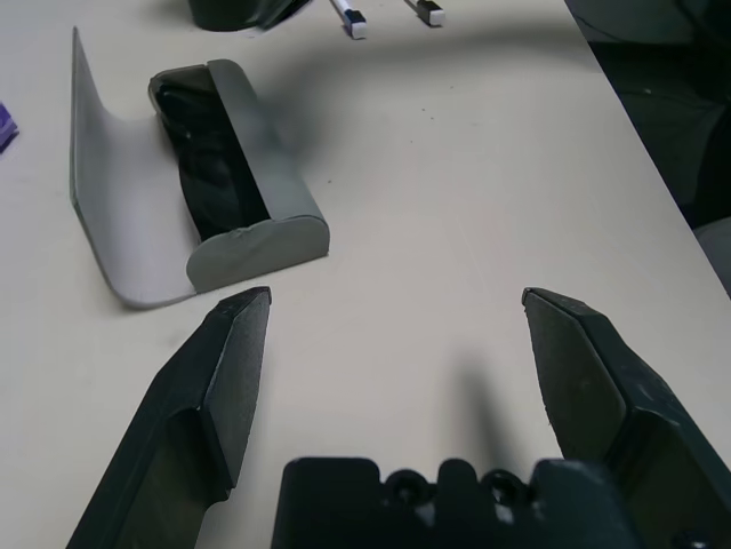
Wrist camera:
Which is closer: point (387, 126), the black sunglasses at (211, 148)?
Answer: Looks like the black sunglasses at (211, 148).
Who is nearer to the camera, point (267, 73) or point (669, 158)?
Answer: Point (267, 73) is closest.
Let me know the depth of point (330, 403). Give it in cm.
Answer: Roughly 14.7 cm from the viewpoint.
